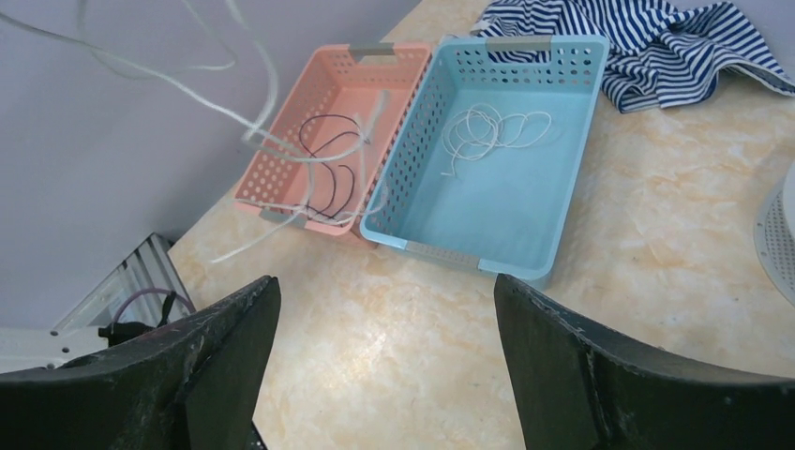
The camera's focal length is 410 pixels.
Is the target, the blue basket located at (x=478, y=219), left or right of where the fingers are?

Confirmed: right.

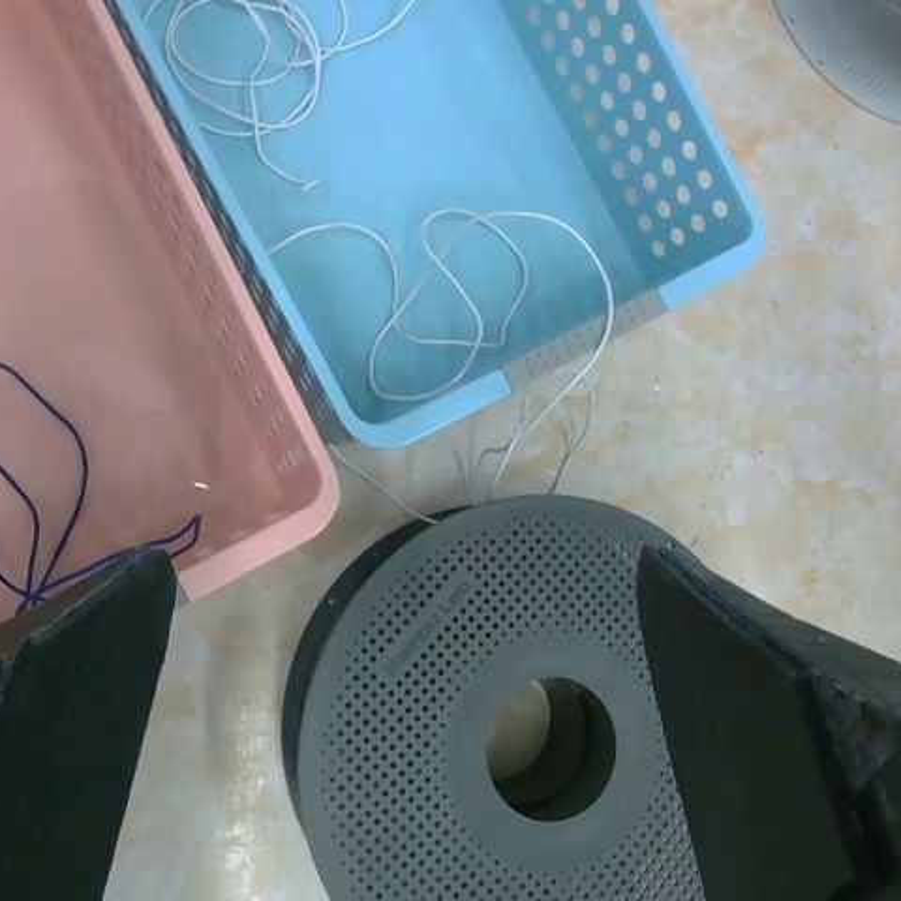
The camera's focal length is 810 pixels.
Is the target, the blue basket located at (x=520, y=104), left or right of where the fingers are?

Confirmed: right.

